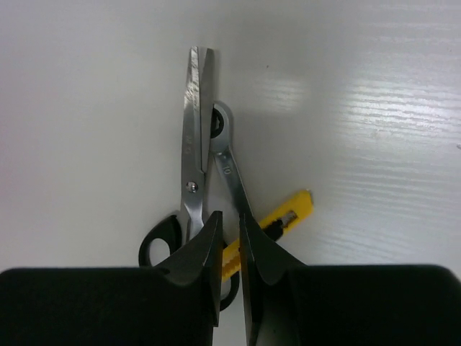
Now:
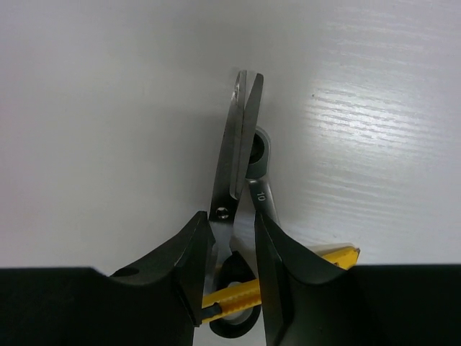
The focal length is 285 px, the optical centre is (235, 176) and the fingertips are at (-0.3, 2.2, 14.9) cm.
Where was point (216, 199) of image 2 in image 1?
[185, 176]
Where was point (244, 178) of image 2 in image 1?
[208, 152]
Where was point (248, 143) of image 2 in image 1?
[207, 118]
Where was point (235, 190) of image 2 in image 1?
[201, 165]
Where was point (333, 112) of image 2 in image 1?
[288, 82]
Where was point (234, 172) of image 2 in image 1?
[197, 149]
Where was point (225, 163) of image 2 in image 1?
[189, 142]
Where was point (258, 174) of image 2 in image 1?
[221, 148]
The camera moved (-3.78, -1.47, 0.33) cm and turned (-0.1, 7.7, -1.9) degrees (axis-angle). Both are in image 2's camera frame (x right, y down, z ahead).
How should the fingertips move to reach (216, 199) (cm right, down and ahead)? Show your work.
Same point in image 1: (185, 176)
Lens distortion: small
With the camera's turn undone = (185, 176) rotated by (0.1, -7.7, 1.9) degrees = (144, 173)
Shift in x = 144 - 216 = -72 px
Pixels from centre = 144 - 235 = -91 px
Depth = (focal length * move right - pixels from centre * move ahead) / shift = (285 * (-3.78) - (-91) * 0.33) / (-72) = (-1077.3 - (-30.03)) / (-72) = -1047.27 / (-72) = 14.5 cm
Right of the camera = (x - centre x) * depth / focal length = (216 - 235) * 14.5 / 285 = -1.0 cm
Down from the camera = (y - centre y) * depth / focal length = (199 - 176) * 14.5 / 285 = 1.2 cm
Offset = (right, down, depth) - fingertips = (-1.0, 1.2, 14.5) - (-0.3, 2.2, 14.9) = (-0.7, -1.0, -0.4) cm
Between the fingers? maybe
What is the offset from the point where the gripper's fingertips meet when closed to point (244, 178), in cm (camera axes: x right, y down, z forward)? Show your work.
Same point in image 1: (208, 152)
Lens distortion: small
With the camera's turn undone = (208, 152) rotated by (0.1, -7.7, 1.9) degrees = (169, 149)
Shift in x = 169 - 244 = -75 px
Pixels from centre = 169 - 235 = -66 px
Depth = (focal length * move right - pixels from centre * move ahead) / shift = (285 * (-3.78) - (-66) * 0.33) / (-75) = (-1077.3 - (-21.78)) / (-75) = -1055.52 / (-75) = 14.1 cm
Right of the camera = (x - centre x) * depth / focal length = (244 - 235) * 14.1 / 285 = 0.4 cm
Down from the camera = (y - centre y) * depth / focal length = (178 - 176) * 14.1 / 285 = 0.1 cm
Offset = (right, down, depth) - fingertips = (0.4, 0.1, 14.1) - (-0.3, 2.2, 14.9) = (0.7, -2.1, -0.8) cm
Between the fingers? no
